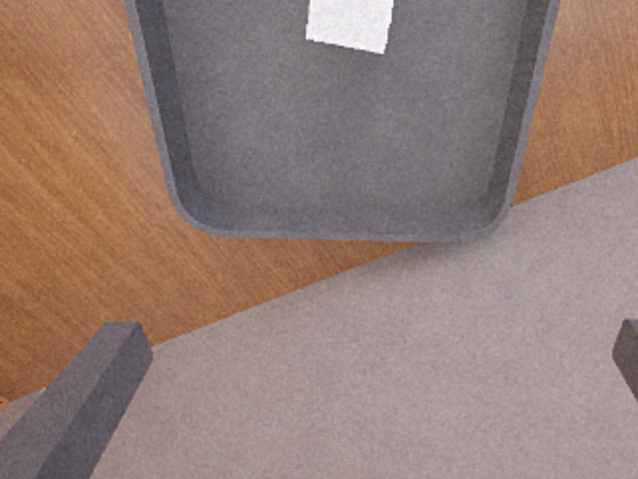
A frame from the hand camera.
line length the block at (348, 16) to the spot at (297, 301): 255mm
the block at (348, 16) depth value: 266mm
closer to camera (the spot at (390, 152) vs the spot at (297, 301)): The spot at (390, 152)
